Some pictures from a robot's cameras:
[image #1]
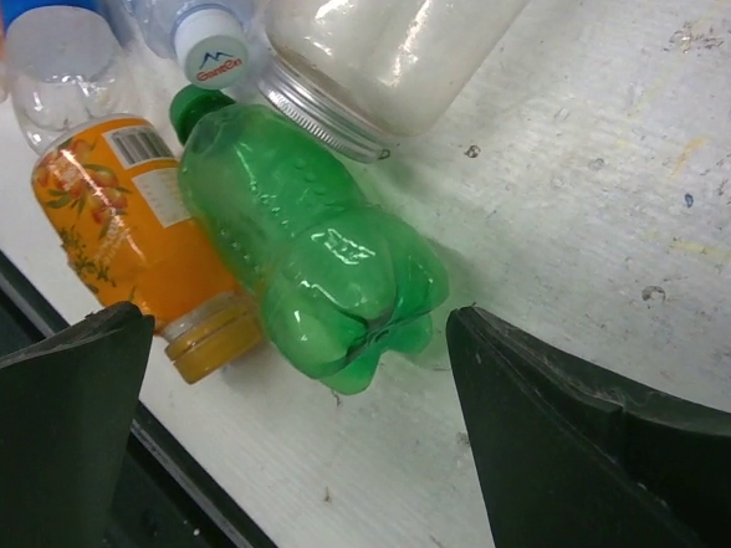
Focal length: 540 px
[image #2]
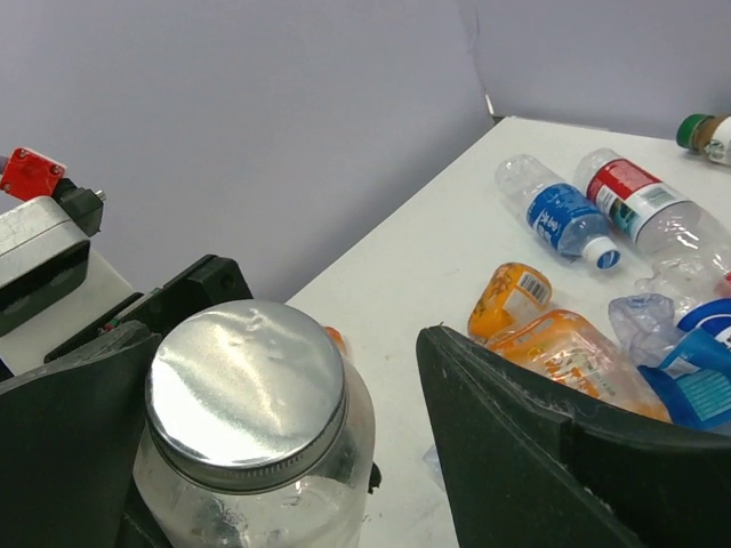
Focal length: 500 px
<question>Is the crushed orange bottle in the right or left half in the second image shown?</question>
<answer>right</answer>
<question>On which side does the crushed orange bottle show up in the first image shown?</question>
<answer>left</answer>
